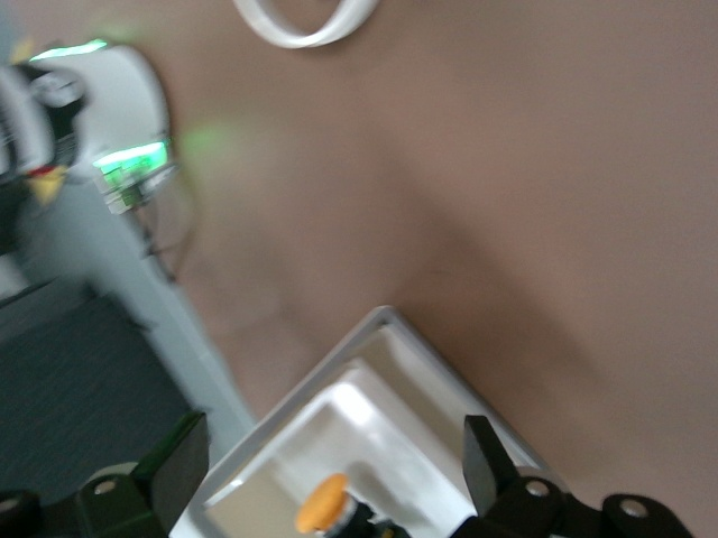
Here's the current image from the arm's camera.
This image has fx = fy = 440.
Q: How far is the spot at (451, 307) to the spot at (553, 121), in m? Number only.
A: 0.205
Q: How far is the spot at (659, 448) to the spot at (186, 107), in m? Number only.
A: 0.644
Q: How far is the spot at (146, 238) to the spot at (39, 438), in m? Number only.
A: 2.100
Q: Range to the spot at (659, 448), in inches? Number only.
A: 15.6
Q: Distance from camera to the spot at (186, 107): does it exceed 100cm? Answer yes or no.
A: no
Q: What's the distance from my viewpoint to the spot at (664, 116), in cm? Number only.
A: 29.4
